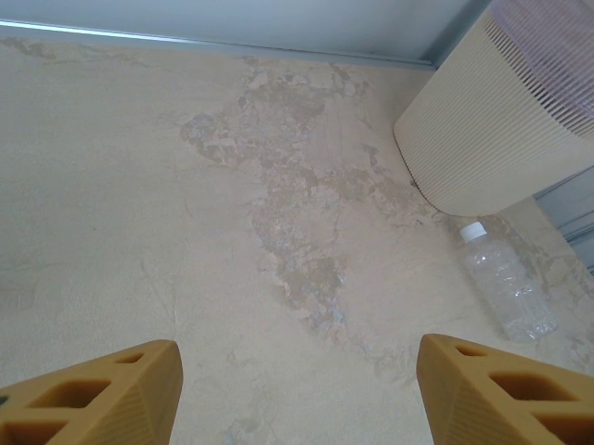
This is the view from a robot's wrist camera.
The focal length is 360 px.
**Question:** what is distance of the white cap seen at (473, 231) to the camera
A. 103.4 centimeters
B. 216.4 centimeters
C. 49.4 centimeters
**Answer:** C

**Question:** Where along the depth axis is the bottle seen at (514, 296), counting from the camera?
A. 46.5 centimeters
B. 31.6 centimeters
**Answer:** A

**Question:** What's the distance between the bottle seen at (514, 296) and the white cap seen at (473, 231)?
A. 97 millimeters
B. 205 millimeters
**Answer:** A

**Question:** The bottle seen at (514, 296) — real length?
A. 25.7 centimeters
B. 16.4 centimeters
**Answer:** B

